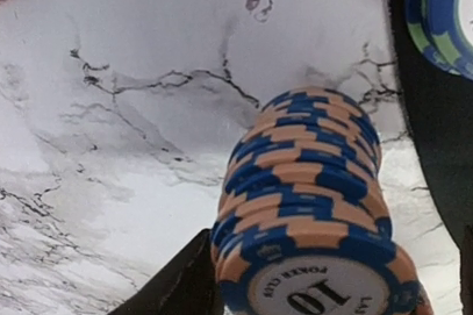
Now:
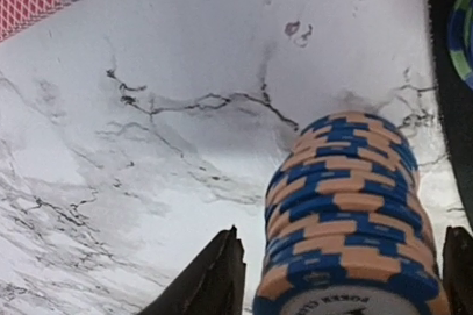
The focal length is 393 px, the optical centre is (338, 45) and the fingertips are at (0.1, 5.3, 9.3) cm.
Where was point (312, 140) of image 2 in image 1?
[272, 112]
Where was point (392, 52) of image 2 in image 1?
[351, 27]
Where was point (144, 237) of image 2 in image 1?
[109, 225]
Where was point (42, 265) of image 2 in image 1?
[8, 262]
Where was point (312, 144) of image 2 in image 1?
[272, 116]
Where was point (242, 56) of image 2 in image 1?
[203, 32]
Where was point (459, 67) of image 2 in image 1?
[417, 40]
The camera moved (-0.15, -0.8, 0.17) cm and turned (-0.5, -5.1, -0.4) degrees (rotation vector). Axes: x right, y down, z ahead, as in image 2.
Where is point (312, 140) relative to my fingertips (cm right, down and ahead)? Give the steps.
Match in image 1: (272, 112)
Lens distortion: small
With the camera's turn undone = (272, 112) rotated by (0.5, 5.1, 0.4) degrees = (307, 107)
Shift in y = 107 - 140 = -33 px
Pixels from centre = 107 - 45 = 62 px
Depth = (focal length * move down - pixels from centre * move ahead) / shift = (393 * (-0.8) - 62 * 0.17) / (-33) = (-314.4 - 10.54) / (-33) = -324.94 / (-33) = 9.8 cm
Right of the camera = (x - centre x) * depth / focal length = (312 - 338) * 9.8 / 393 = -0.6 cm
Down from the camera = (y - centre y) * depth / focal length = (140 - 45) * 9.8 / 393 = 2.4 cm
From the fingertips = (right, down, depth) - fingertips = (-0.6, 2.4, 9.8) - (0.1, 5.3, 9.3) = (-0.7, -2.9, 0.5) cm
Between the fingers? no
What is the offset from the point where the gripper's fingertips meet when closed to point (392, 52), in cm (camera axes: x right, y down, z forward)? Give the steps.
Match in image 1: (351, 27)
Lens distortion: small
With the camera's turn undone = (351, 27) rotated by (0.5, 5.1, 0.4) degrees = (386, 24)
Shift in y = 24 - 52 = -28 px
Pixels from centre = 24 - 45 = -21 px
Depth = (focal length * move down - pixels from centre * move ahead) / shift = (393 * (-0.8) - (-21) * 0.17) / (-28) = (-314.4 - (-3.57)) / (-28) = -310.83 / (-28) = 11.1 cm
Right of the camera = (x - centre x) * depth / focal length = (392 - 338) * 11.1 / 393 = 1.5 cm
Down from the camera = (y - centre y) * depth / focal length = (52 - 45) * 11.1 / 393 = 0.2 cm
From the fingertips = (right, down, depth) - fingertips = (1.5, 0.2, 11.1) - (0.1, 5.3, 9.3) = (1.4, -5.1, 1.8) cm
Between the fingers? no
